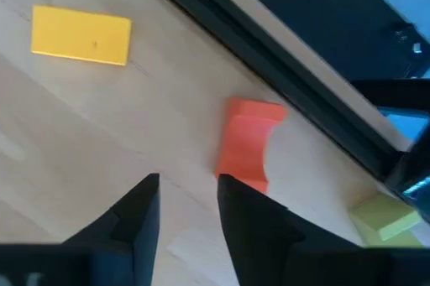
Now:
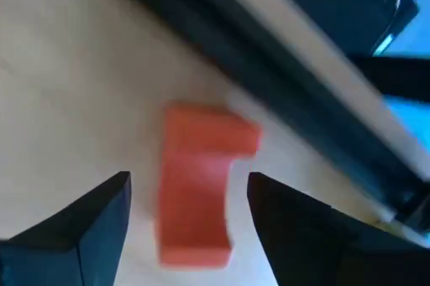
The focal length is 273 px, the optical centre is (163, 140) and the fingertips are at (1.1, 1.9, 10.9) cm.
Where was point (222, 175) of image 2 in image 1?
[261, 134]
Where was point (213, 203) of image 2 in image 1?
[255, 152]
